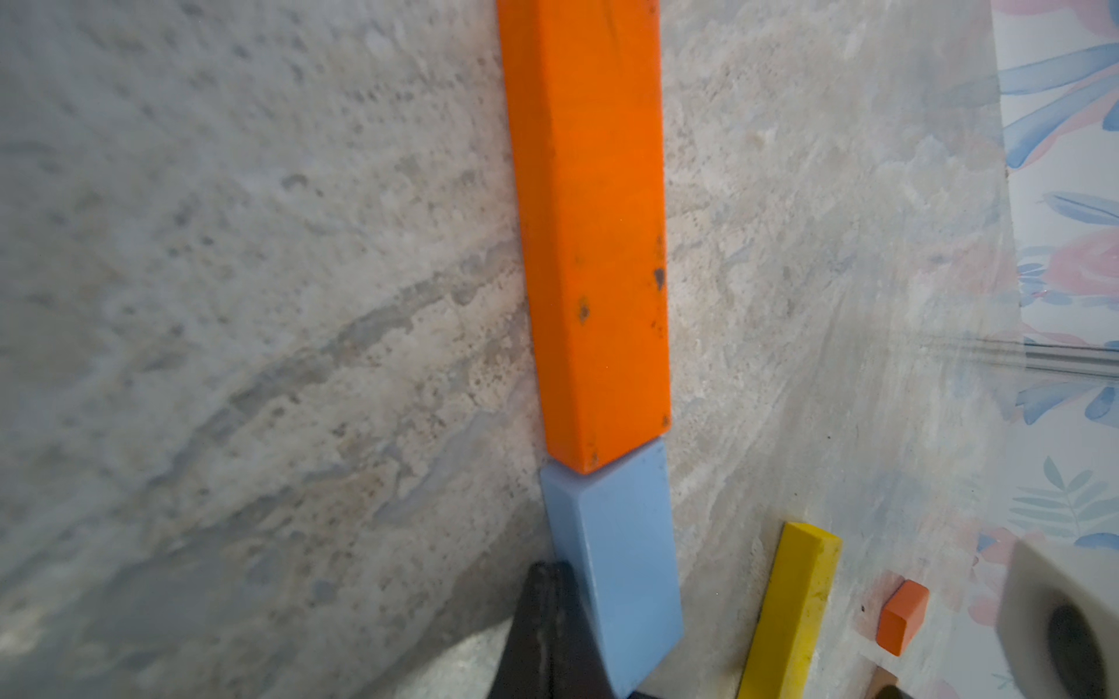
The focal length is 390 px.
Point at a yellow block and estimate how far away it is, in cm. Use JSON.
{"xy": [792, 612], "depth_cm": 16.5}
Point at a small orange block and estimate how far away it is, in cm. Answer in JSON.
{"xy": [903, 613], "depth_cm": 29.0}
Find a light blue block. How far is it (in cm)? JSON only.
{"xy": [617, 556], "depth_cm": 9.1}
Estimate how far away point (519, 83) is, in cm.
7.0
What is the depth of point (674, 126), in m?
0.102
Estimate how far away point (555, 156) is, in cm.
6.8
